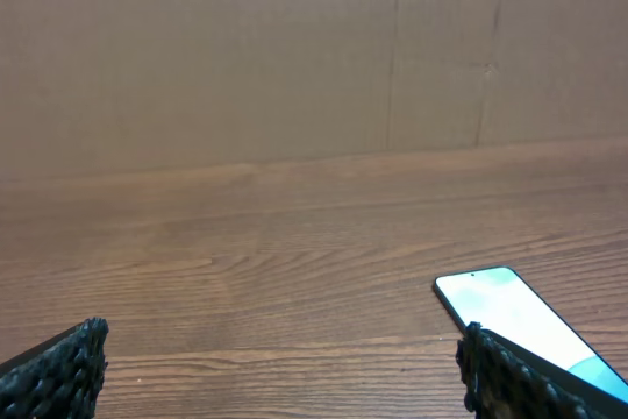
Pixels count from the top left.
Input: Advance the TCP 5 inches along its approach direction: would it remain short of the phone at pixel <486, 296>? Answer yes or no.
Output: Yes
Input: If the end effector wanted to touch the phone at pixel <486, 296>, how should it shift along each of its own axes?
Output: 17.0 centimetres to the right; 13.4 centimetres down; 18.5 centimetres forward
